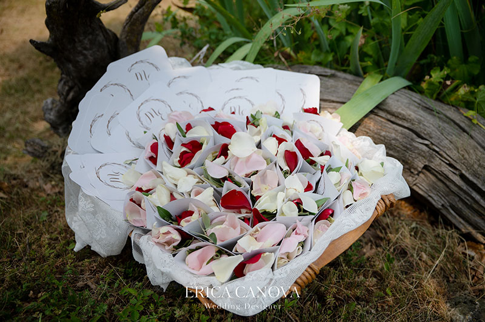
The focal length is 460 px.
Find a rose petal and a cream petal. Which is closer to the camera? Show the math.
Rose petal: at (248, 164), depth: about 77.6 cm
Cream petal: at (225, 267), depth: about 67.0 cm
Comparison: 67.0 < 77.6
Answer: cream petal
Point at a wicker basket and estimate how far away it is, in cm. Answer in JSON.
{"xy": [327, 253], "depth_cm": 72.0}
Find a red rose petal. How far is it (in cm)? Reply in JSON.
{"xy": [234, 200], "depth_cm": 73.4}
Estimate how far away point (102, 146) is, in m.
0.902
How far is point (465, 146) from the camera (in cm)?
95.2
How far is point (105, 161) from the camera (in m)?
0.871
